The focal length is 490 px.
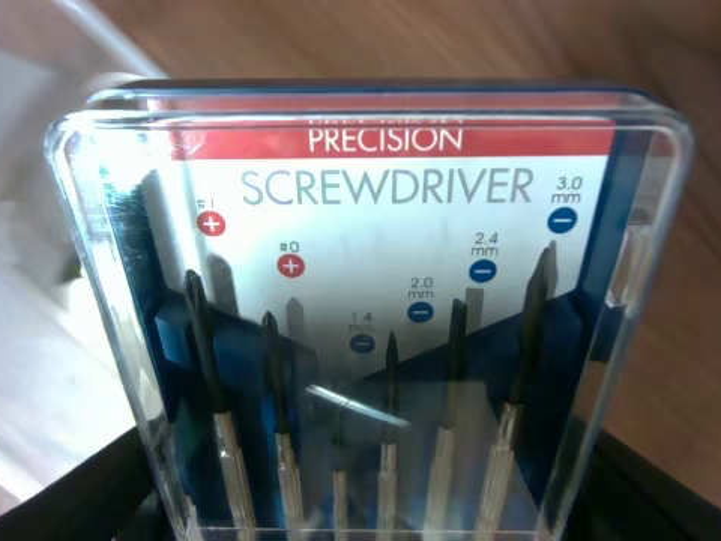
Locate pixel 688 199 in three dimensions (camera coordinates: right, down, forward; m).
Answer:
(0.196, -0.043, 0.289)

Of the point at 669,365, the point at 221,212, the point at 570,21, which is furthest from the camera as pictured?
the point at 669,365

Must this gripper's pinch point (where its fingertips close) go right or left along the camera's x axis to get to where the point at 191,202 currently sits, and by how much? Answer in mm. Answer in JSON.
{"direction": "left", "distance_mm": 21}

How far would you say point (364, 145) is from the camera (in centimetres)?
5.9

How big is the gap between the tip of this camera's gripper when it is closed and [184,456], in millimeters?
33

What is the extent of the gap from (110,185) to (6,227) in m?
0.310

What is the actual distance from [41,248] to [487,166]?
0.327 meters

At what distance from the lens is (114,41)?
283mm

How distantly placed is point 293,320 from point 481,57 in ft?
0.845

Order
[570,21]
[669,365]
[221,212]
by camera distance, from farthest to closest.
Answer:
[669,365] → [570,21] → [221,212]

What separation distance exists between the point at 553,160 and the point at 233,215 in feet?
0.135

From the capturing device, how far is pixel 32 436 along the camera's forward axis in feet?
1.075

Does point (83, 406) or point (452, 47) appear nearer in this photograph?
point (452, 47)

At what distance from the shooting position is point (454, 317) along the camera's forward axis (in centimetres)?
7.1

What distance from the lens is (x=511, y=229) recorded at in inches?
2.53

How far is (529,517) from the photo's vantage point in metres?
0.086

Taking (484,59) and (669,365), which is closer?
(484,59)

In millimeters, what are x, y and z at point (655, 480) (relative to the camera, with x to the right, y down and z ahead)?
(40, 29, 66)

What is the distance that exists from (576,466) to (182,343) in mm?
61

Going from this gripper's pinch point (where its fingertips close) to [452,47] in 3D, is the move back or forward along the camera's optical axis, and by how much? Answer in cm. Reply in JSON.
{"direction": "forward", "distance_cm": 18.4}

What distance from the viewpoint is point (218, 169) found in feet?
0.198

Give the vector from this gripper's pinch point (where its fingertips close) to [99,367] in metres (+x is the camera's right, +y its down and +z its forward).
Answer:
(-0.170, 0.029, 0.223)

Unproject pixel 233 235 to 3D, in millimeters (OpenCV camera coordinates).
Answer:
(-17, -5, 65)

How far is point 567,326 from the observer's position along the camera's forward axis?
69 mm

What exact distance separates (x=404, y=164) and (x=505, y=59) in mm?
256

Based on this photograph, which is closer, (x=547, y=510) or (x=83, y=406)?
(x=547, y=510)

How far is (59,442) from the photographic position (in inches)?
12.90
